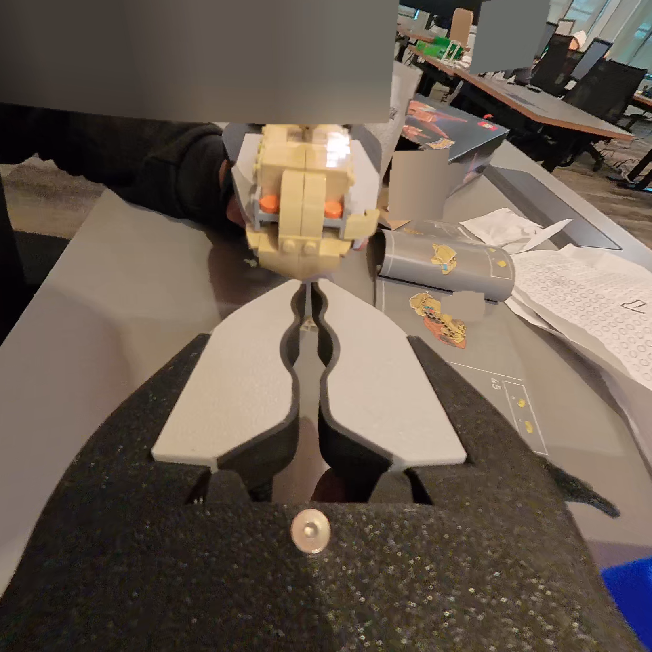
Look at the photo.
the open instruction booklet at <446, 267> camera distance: 30.4 centimetres
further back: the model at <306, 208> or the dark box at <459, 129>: the dark box
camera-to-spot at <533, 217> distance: 51.0 centimetres
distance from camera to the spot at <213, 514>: 5.2 centimetres
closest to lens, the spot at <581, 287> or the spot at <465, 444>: the spot at <465, 444>
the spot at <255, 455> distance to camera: 6.8 centimetres
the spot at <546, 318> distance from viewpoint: 32.3 centimetres
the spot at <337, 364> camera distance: 8.6 centimetres
